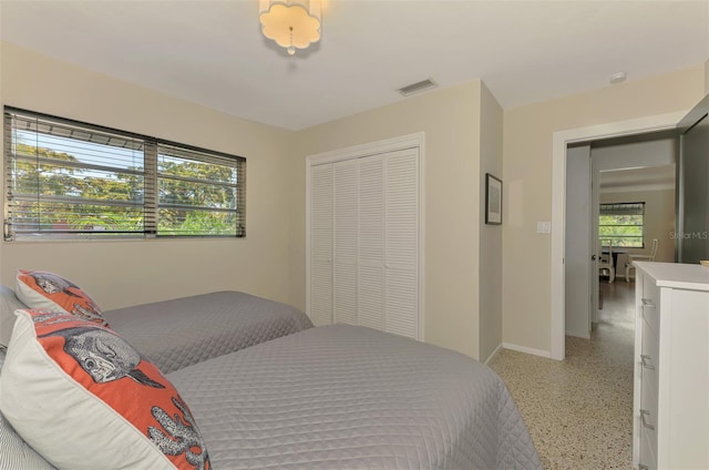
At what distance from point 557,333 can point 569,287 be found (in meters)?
0.94

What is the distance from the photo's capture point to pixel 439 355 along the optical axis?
147 centimetres

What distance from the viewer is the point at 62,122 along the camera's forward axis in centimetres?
243

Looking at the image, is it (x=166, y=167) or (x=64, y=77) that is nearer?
(x=64, y=77)

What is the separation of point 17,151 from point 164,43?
1.30 m

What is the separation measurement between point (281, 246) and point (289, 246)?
109mm

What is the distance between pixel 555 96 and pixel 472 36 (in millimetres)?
1453

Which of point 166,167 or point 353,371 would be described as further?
point 166,167

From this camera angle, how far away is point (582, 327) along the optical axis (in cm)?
362

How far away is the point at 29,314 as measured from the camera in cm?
73

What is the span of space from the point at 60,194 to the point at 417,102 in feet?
9.98

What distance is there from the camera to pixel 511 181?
10.8ft

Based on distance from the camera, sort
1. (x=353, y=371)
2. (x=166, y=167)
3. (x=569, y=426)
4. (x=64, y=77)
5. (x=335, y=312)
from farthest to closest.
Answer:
(x=335, y=312) > (x=166, y=167) > (x=64, y=77) > (x=569, y=426) > (x=353, y=371)

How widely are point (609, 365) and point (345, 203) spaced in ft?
9.62

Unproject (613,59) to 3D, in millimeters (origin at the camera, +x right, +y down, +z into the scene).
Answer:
(1902, -1291, 2346)

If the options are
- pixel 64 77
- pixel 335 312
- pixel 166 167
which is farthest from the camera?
pixel 335 312

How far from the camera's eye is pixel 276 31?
1.67 meters

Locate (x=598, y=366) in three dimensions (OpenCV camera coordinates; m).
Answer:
(2.18, 1.17, 2.85)

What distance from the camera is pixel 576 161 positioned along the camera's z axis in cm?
363

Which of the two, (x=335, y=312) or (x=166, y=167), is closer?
(x=166, y=167)

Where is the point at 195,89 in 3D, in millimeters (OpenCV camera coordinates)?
(-1434, -1314, 2877)

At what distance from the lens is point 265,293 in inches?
153

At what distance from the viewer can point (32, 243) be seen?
7.53ft
